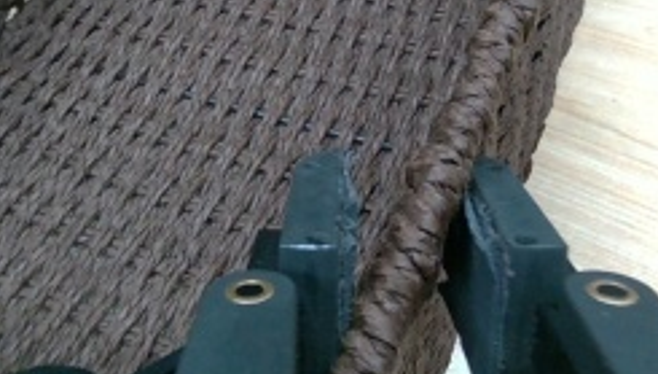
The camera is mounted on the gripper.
pixel (63, 135) depth estimate: 237mm
depth to pixel (602, 130): 224mm
estimated 3D distance, pixel (52, 294) to pixel (63, 135): 68mm
measured depth of pixel (60, 57): 259mm
distant one of pixel (52, 294), pixel (468, 200): Pixel (52, 294)
camera range to pixel (334, 106): 223mm
camera depth of pixel (468, 111): 94mm
